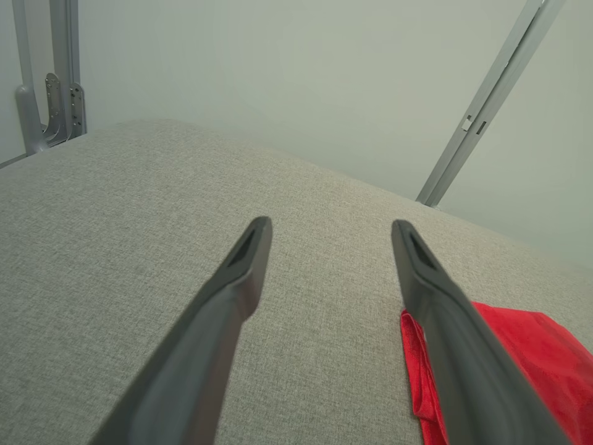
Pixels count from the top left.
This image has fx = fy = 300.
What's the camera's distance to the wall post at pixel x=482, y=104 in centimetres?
63.6 cm

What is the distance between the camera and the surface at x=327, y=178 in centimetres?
43.6 cm

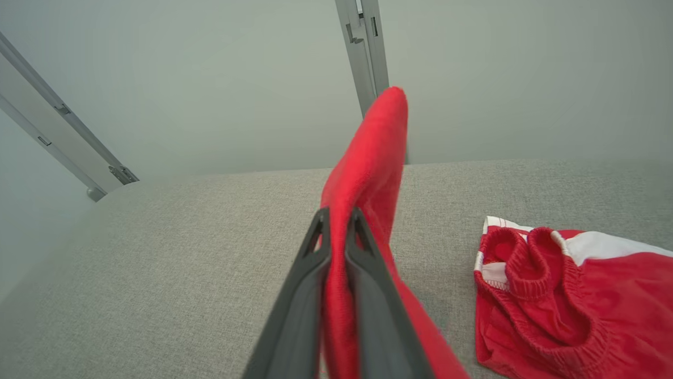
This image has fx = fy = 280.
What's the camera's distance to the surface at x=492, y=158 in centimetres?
62.9 cm

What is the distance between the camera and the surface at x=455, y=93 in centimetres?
54.2 cm

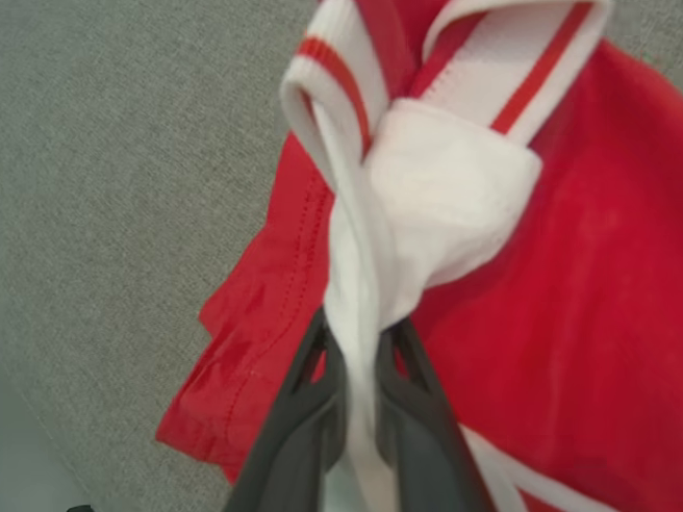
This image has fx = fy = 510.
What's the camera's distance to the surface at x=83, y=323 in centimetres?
17.4 cm

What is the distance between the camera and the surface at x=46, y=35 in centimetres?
22.6 cm

